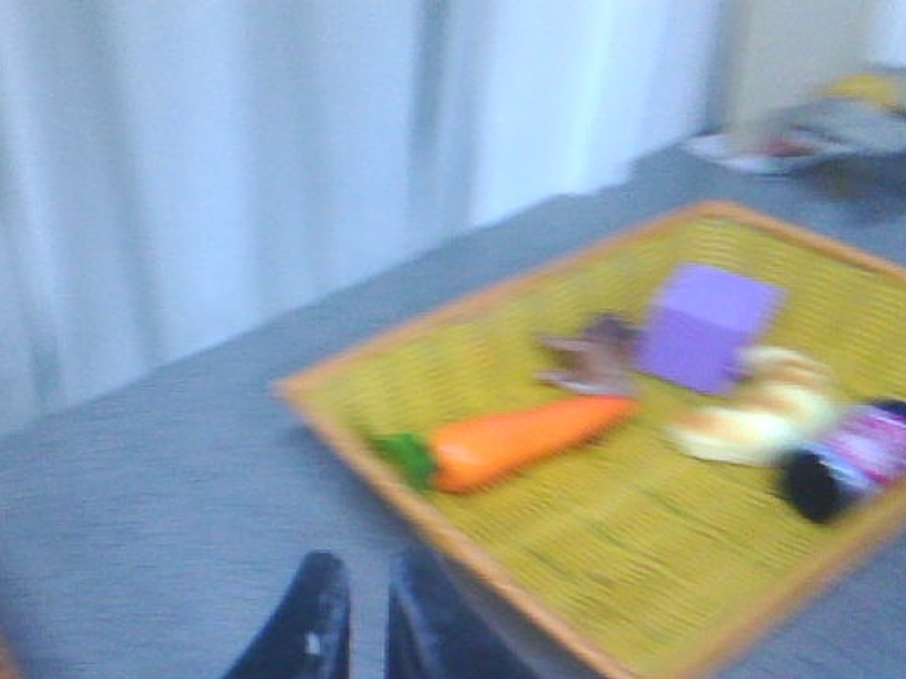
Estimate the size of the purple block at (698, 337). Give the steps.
Physical size ≈ 8.1 cm
Endpoints: (676, 382), (731, 273)
Apparent size = √((731 - 676)² + (382 - 273)²) = 122 px
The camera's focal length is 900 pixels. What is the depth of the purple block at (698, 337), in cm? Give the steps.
Depth = focal length · physical size / apparent size = 900 · 8.1 / 122 = 59.8 cm
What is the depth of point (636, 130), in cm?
89.2
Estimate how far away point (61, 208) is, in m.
0.529
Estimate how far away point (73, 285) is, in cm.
56.4
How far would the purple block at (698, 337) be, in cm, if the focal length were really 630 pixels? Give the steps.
Depth = focal length · physical size / apparent size = 630 · 8.1 / 122 = 41.8 cm
